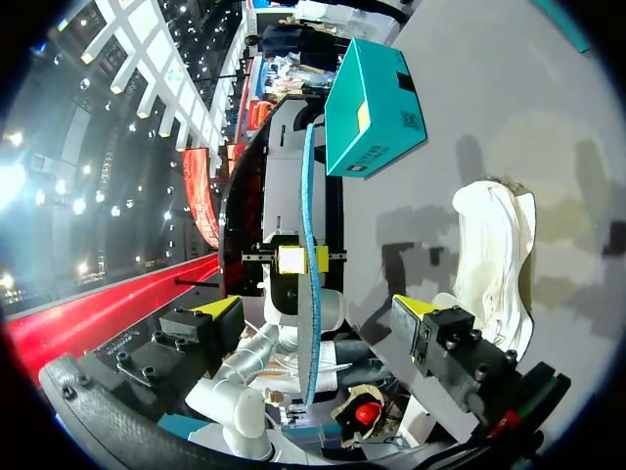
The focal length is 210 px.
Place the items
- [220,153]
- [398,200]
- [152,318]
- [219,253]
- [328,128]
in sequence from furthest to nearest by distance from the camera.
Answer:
1. [220,153]
2. [152,318]
3. [219,253]
4. [328,128]
5. [398,200]

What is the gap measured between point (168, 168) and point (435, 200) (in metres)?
7.525

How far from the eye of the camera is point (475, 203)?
6.63 inches

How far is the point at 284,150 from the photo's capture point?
260.5cm

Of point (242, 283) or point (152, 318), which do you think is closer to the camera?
point (242, 283)

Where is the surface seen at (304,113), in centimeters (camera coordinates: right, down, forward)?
(-15.3, -163.0, 268.1)

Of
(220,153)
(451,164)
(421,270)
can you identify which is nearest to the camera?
(451,164)

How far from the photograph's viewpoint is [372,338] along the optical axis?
0.631m

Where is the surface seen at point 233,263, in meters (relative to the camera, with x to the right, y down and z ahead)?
(-1.078, 0.495, 2.549)

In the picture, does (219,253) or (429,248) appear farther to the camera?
(219,253)

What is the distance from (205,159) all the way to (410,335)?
7722mm

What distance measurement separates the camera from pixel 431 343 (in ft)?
0.212

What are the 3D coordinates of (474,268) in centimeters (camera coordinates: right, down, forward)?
(17.7, 4.7, 17.7)

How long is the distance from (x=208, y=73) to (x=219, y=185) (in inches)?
200.37

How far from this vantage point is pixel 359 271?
79.0 cm

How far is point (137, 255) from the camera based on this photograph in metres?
4.203

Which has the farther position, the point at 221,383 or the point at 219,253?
the point at 219,253

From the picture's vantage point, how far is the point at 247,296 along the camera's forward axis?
254.9 cm

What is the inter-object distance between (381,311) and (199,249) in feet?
24.479

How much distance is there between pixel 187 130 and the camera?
5.970 m

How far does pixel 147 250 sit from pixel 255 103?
641.5cm

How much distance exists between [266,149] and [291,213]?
3.129ft

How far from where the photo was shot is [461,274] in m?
0.191
